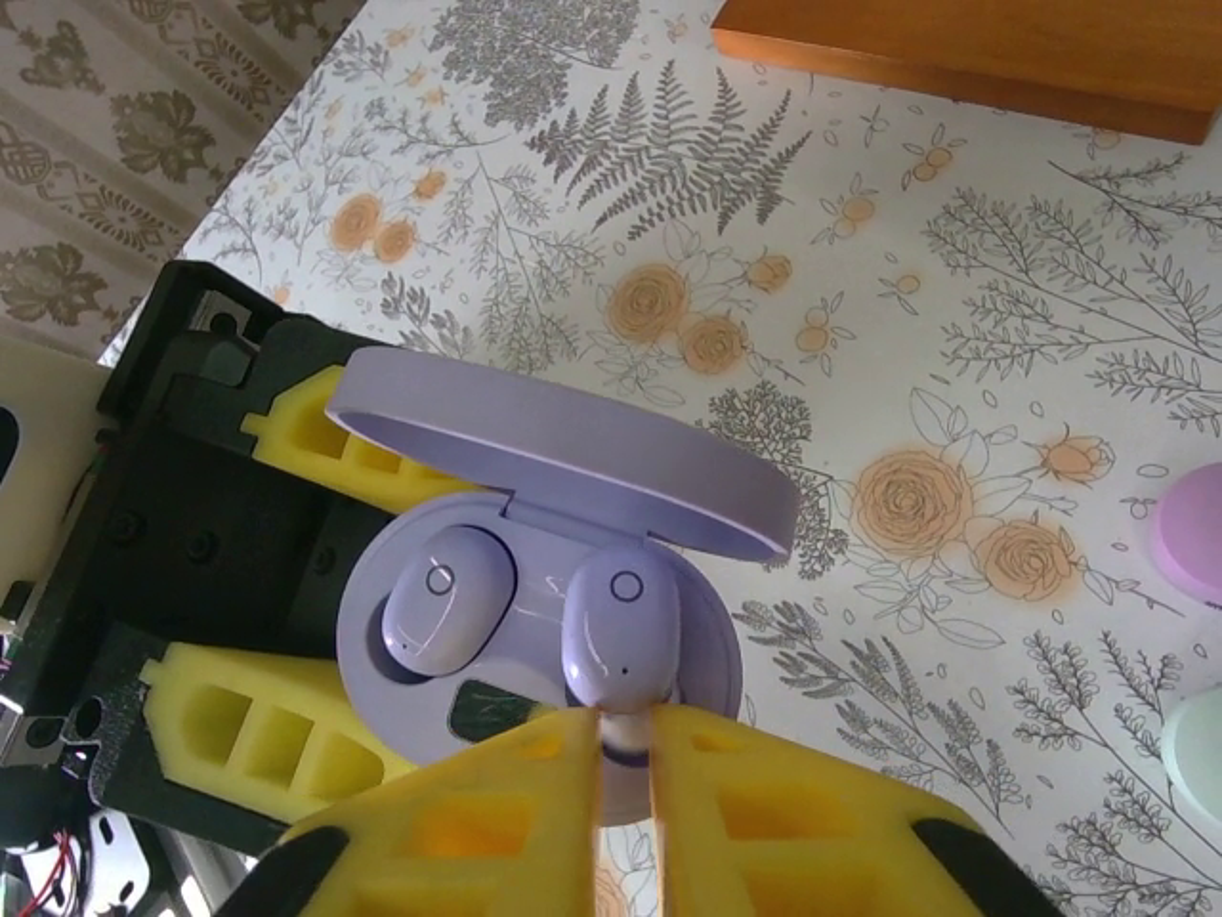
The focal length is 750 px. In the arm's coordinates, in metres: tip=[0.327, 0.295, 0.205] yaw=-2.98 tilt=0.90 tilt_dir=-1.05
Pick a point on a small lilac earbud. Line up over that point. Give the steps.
Small lilac earbud: pixel (621, 602)
Going straight down, the gripper lands at: (626, 742)
Gap right in the picture ~ 0.003 m
Gap up in the picture ~ 0.017 m
Picture right, in the arm's axes = (cos(yaw), sin(yaw)) = (cos(-2.98), sin(-2.98)) = (-0.987, -0.161)
Picture up, in the arm's axes = (-sin(yaw), cos(yaw)) = (0.161, -0.987)
Move = gap right * picture right + gap up * picture up = 0.003 * (-0.987, -0.161) + 0.017 * (0.161, -0.987) = (0.000, -0.017) m
Target = tip + move = (0.327, 0.295) + (0.000, -0.017) = (0.327, 0.278) m
Distance to move = sqrt(0.000**2 + (-0.017)**2) = 0.017 m
Lined up before moving (within 0.02 m)? 0.017 < 0.02, so yes
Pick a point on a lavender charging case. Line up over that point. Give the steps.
Lavender charging case: pixel (566, 444)
Going straight down, the gripper lands at: (626, 742)
Gap right in the picture ~ 0.008 m (as if seen from straight overhead; perspective puts the point's pixel left of the landing spot)
Gap up in the picture ~ 0.027 m
Picture right, in the arm's axes = (cos(yaw), sin(yaw)) = (cos(-2.98), sin(-2.98)) = (-0.987, -0.161)
Picture up, in the arm's axes = (-sin(yaw), cos(yaw)) = (0.161, -0.987)
Move = gap right * picture right + gap up * picture up = 0.008 * (-0.987, -0.161) + 0.027 * (0.161, -0.987) = (-0.004, -0.028) m
Target = tip + move = (0.327, 0.295) + (-0.004, -0.028) = (0.323, 0.267) m
Distance to move = sqrt((-0.004)**2 + (-0.028)**2) = 0.028 m
Lined up before moving (within 0.02 m)? 0.028 >= 0.02, so no
